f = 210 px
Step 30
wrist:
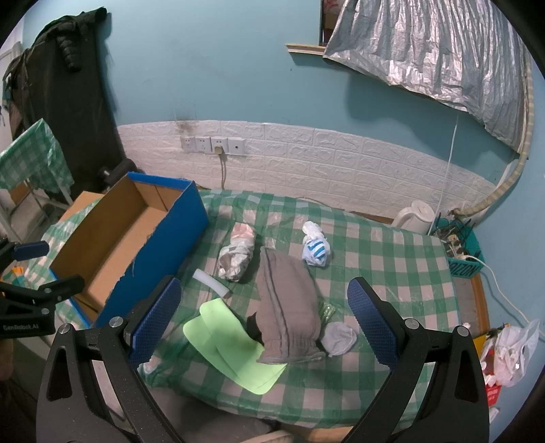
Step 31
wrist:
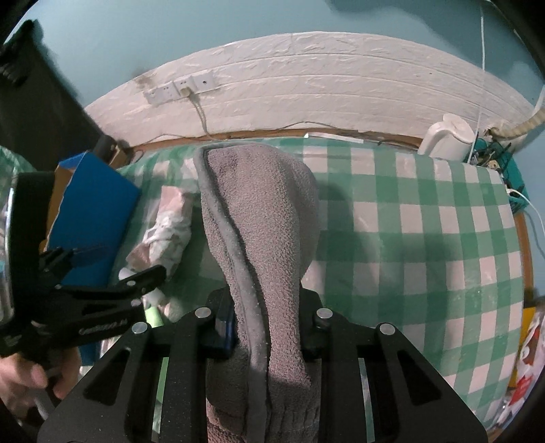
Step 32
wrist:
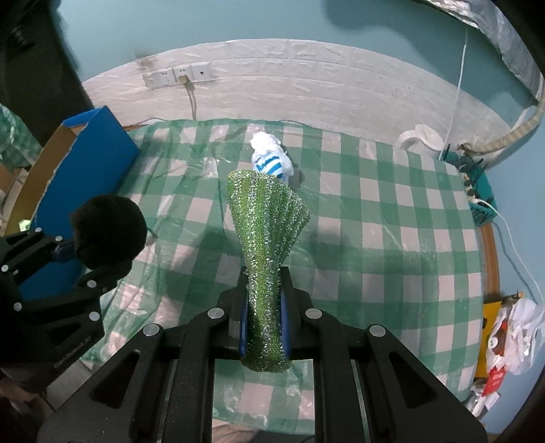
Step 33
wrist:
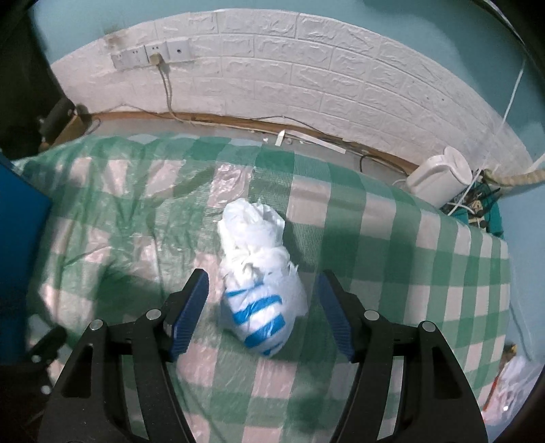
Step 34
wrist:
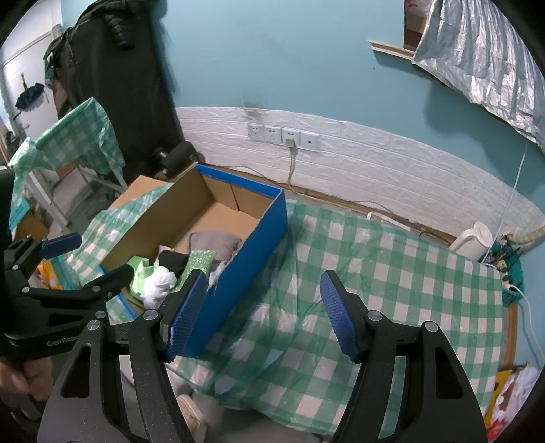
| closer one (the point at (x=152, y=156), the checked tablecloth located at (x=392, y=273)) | The checked tablecloth located at (x=392, y=273) |
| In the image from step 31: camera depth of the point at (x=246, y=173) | 11 cm |
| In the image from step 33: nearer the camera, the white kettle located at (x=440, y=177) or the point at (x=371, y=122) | The white kettle located at (x=440, y=177) |
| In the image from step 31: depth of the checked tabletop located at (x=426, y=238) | 19 cm |
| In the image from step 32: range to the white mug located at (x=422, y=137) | 49 cm |
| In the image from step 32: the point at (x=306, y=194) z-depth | 28 cm |
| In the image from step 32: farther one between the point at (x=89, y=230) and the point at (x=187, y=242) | The point at (x=187, y=242) |
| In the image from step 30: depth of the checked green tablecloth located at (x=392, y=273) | 38 cm |
